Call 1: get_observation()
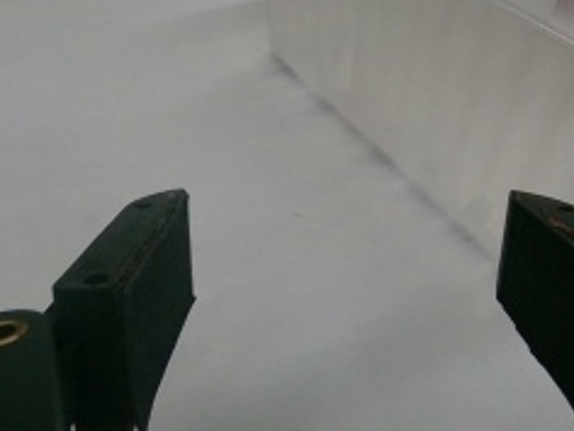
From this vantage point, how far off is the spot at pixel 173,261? 9.5 cm
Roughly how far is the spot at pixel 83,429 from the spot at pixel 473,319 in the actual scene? 14.1 cm
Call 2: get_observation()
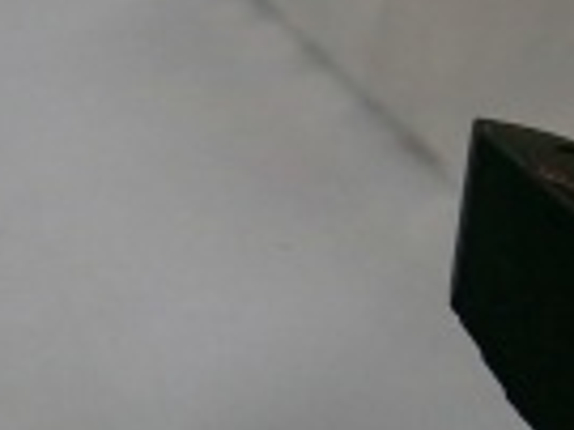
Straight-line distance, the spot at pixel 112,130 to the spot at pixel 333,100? 6.2 cm
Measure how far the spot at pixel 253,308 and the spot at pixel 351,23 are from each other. 8.7 cm
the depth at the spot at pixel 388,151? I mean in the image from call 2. 24.8 cm
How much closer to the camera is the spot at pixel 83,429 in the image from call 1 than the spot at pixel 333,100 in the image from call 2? 18.1 cm
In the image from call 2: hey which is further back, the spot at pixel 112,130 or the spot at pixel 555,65 the spot at pixel 112,130
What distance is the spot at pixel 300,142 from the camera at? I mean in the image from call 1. 24.0 cm
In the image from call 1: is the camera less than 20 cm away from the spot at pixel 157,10 no
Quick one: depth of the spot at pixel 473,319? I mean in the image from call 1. 18.2 cm
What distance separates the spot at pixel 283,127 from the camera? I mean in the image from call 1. 24.7 cm
